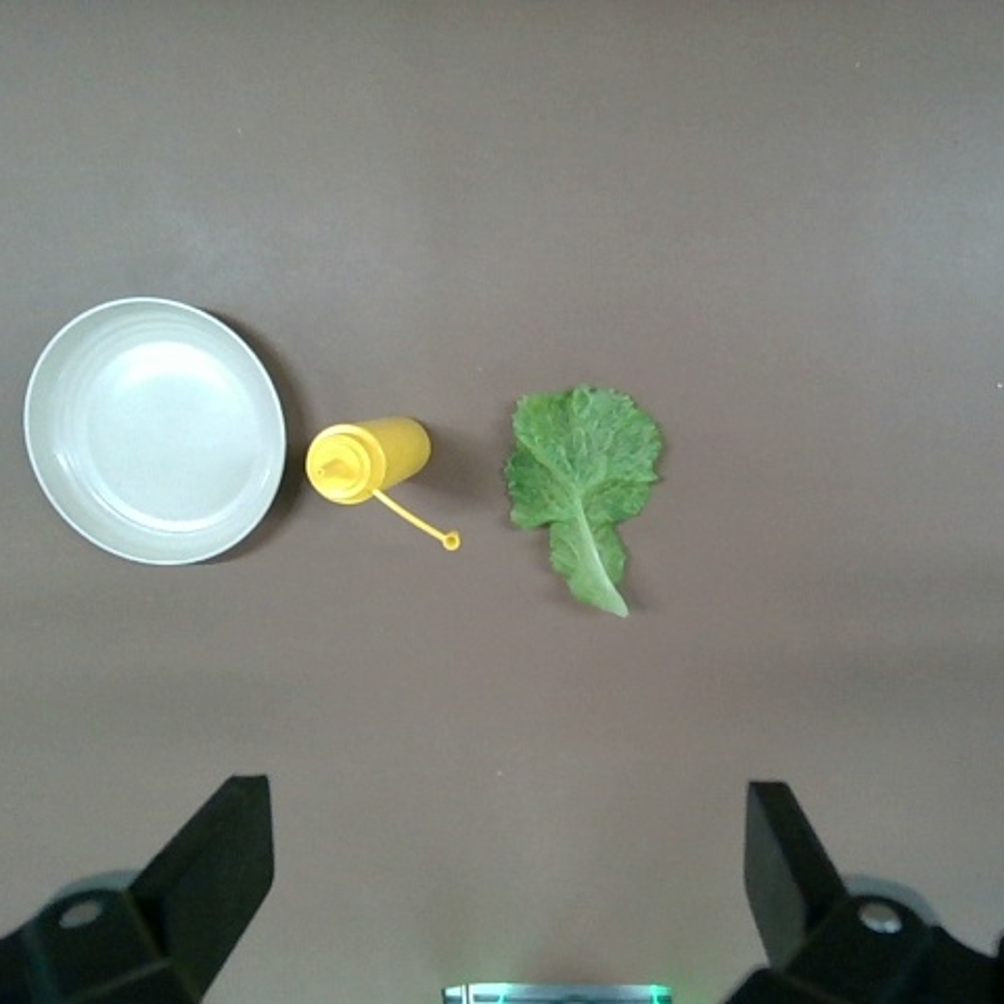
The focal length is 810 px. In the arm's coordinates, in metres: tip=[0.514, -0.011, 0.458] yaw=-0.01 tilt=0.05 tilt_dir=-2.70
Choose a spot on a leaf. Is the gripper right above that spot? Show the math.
Leaf: pixel (580, 471)
Going straight down, the gripper lands at: (577, 504)
Offset right in the image: about 0.002 m
Offset up in the image: about 0.024 m
Image right, in the arm's axes = (cos(yaw), sin(yaw)) = (cos(-0.01), sin(-0.01)) = (1.000, -0.010)
Image up, in the arm's axes = (-sin(yaw), cos(yaw)) = (0.010, 1.000)
Move = offset right * image right + offset up * image up = 0.002 * (1.000, -0.010) + 0.024 * (0.010, 1.000) = (0.002, 0.024) m
Goal = tip + move = (0.514, -0.011) + (0.002, 0.024) = (0.516, 0.013) m
Distance to move = sqrt(0.002^2 + 0.024^2) = 0.024 m
Lined up (within 0.02 m)? 0.024 >= 0.02, so no
